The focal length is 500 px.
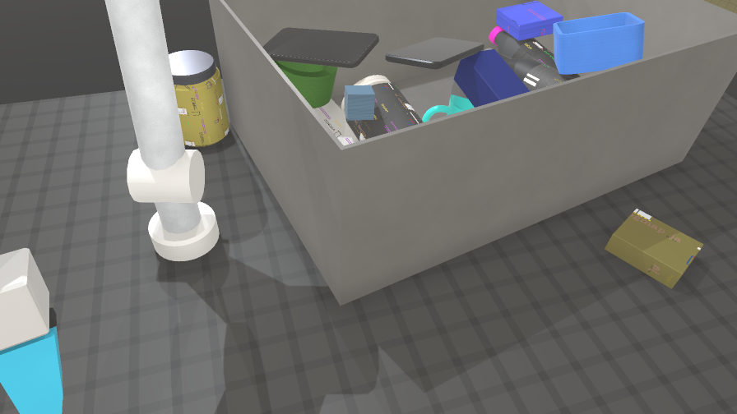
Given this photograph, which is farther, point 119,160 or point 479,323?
point 119,160

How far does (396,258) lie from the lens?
0.56 m

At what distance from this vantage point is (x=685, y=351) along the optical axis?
0.54m

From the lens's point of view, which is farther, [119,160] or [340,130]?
[119,160]

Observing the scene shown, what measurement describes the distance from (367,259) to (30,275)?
0.33 meters

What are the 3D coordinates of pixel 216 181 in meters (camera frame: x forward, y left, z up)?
(0.707, 0.214, 0.035)

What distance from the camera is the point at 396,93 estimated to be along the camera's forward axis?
0.60 meters

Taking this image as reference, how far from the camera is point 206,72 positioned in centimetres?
69.3

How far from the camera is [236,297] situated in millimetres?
567

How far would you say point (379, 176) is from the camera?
457mm

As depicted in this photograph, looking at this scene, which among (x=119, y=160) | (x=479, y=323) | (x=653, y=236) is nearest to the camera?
(x=479, y=323)

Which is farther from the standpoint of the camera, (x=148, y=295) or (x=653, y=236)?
(x=653, y=236)

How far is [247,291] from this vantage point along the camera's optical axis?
574 millimetres

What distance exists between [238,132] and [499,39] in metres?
0.46

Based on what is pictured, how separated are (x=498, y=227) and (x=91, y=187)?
548 millimetres

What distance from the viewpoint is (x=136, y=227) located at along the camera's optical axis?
63.7cm

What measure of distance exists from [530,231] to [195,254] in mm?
426

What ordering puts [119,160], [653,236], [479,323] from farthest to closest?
[119,160]
[653,236]
[479,323]

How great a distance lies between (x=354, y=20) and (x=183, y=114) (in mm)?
307

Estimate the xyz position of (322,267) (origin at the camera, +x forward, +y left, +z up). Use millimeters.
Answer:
(584, 54, -70)

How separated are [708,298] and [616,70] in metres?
0.30

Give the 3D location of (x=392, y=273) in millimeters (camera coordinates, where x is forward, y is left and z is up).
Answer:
(576, -28, -77)

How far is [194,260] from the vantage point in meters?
0.60
